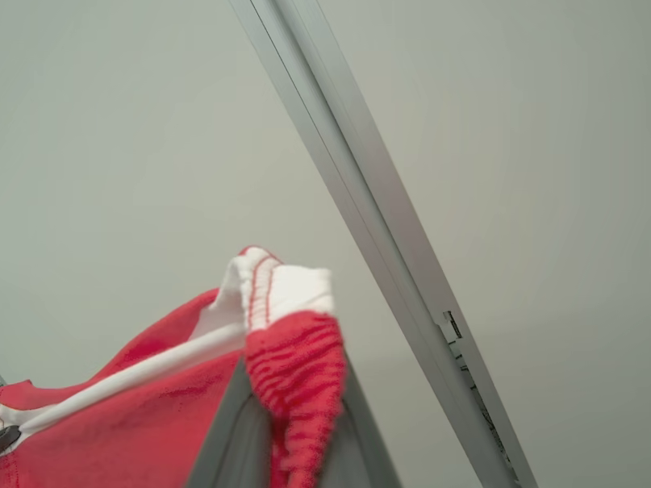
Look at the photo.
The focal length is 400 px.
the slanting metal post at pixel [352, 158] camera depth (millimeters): 405
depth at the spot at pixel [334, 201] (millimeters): 424
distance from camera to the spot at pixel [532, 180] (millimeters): 347
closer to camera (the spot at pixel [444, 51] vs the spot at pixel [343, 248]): spot at pixel [444, 51]
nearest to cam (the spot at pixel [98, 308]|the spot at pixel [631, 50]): spot at pixel [631, 50]
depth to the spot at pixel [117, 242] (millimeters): 576
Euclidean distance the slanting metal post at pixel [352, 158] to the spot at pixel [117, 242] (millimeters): 390
